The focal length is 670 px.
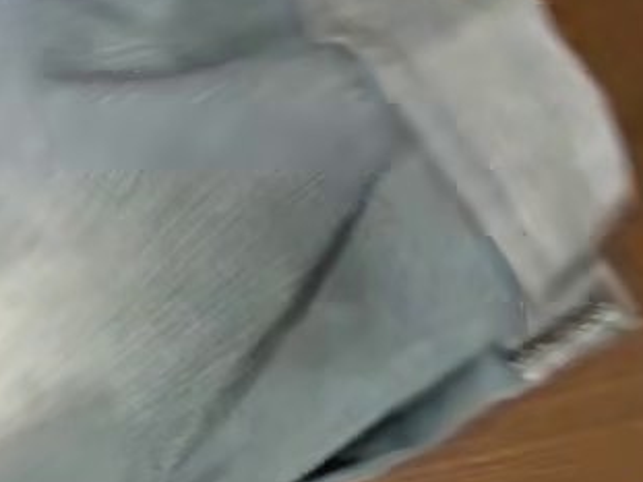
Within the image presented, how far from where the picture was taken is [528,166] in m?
0.179

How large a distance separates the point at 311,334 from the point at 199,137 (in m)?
0.072

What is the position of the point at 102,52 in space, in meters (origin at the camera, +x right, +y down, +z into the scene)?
(-0.072, -0.062, 0.233)

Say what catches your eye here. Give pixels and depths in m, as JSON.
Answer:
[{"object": "cuffed hems", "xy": [528, 92], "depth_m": 0.177}]

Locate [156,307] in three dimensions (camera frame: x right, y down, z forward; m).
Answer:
(-0.056, 0.023, 0.237)

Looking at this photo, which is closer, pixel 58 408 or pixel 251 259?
pixel 251 259

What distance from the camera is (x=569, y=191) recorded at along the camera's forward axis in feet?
0.575

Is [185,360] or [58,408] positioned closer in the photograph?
[185,360]

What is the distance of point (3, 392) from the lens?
10.73 inches

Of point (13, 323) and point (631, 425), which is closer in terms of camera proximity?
point (631, 425)

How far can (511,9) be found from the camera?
0.579 ft

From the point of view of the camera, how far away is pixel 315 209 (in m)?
0.207

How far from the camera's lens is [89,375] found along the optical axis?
9.97 inches

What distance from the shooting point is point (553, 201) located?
0.582 feet

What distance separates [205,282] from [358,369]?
0.059 meters

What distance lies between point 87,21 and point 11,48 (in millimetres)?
35

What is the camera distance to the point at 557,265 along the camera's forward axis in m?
0.179

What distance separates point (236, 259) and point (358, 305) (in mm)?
44
